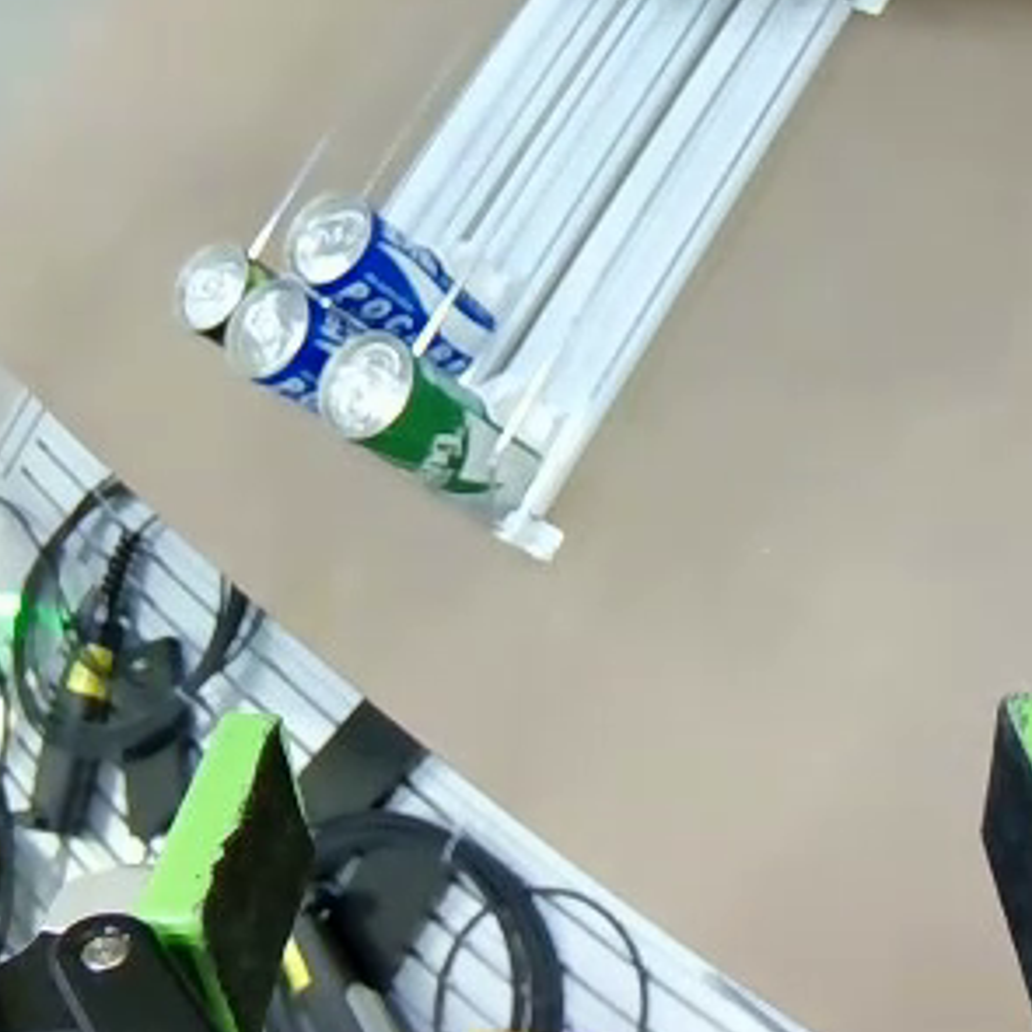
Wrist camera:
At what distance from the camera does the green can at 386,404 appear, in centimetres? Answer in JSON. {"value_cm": 55.8}
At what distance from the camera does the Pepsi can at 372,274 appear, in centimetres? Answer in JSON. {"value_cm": 61.3}
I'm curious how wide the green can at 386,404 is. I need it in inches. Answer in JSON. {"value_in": 1.9}
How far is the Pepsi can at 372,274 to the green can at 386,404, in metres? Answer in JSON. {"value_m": 0.084}
